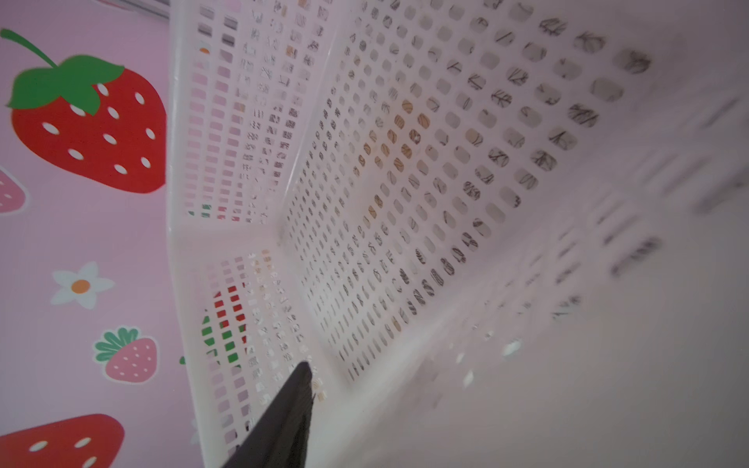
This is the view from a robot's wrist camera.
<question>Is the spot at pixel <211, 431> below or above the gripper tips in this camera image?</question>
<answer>The spot at pixel <211, 431> appears below the gripper tips in the camera image.</answer>
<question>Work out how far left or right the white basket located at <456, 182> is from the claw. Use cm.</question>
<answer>About 5.0 cm right.</answer>
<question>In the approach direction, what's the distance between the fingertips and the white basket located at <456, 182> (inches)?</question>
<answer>It's 3.2 in.</answer>
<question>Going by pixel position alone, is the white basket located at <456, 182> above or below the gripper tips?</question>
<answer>In the image, the white basket located at <456, 182> is above the gripper tips.</answer>
